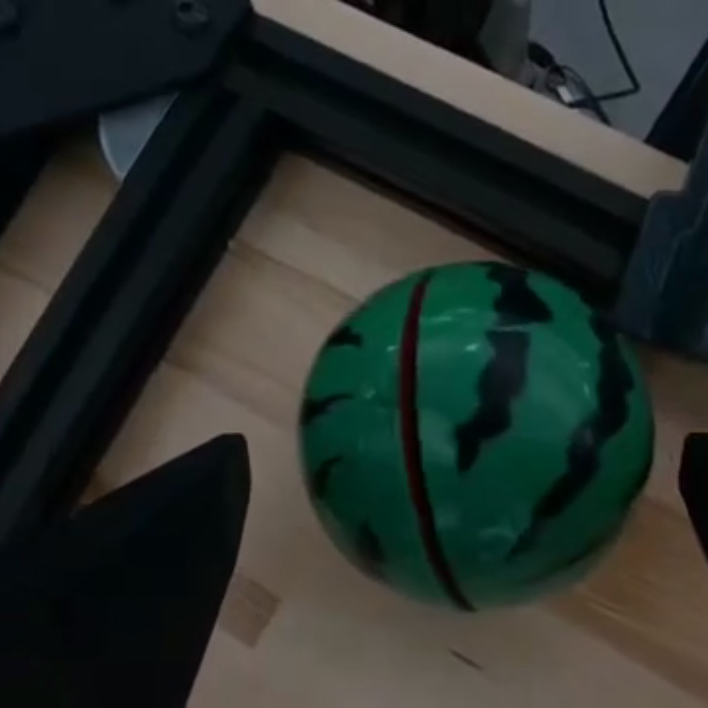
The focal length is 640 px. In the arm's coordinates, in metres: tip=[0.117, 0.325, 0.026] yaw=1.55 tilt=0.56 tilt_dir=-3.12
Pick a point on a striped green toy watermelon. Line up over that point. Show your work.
Striped green toy watermelon: pixel (471, 437)
Where the gripper would land: (470, 470)
Offset right in the picture ≈ 0.000 m
Offset up in the picture ≈ 0.005 m
Picture right, in the arm's axes = (cos(yaw), sin(yaw)) = (cos(1.55), sin(1.55)) = (0.021, 1.000)
Picture up, in the arm's axes = (-sin(yaw), cos(yaw)) = (-1.000, 0.021)
Move = offset right * picture right + offset up * picture up = 0.000 * (0.021, 1.000) + 0.005 * (-1.000, 0.021) = (-0.005, 0.000) m
New position = tip + move = (0.117, 0.325) + (-0.005, 0.000) = (0.112, 0.325) m
Distance to move = sqrt((-0.005)^2 + 0.000^2) = 0.005 m
Lined up to begin with (within 0.02 m)? 0.005 < 0.02, so yes
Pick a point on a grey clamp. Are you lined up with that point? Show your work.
Grey clamp: pixel (703, 235)
Where the gripper would land: (470, 470)
Offset right in the picture ≈ 0.046 m
Offset up in the picture ≈ 0.045 m
Picture right, in the arm's axes = (cos(yaw), sin(yaw)) = (cos(1.55), sin(1.55)) = (0.021, 1.000)
Picture up, in the arm's axes = (-sin(yaw), cos(yaw)) = (-1.000, 0.021)
Move = offset right * picture right + offset up * picture up = 0.046 * (0.021, 1.000) + 0.045 * (-1.000, 0.021) = (-0.044, 0.047) m
New position = tip + move = (0.117, 0.325) + (-0.044, 0.047) = (0.073, 0.372) m
Distance to move = sqrt((-0.044)^2 + 0.047^2) = 0.064 m
Lined up (within 0.02 m)? 0.064 >= 0.02, so no
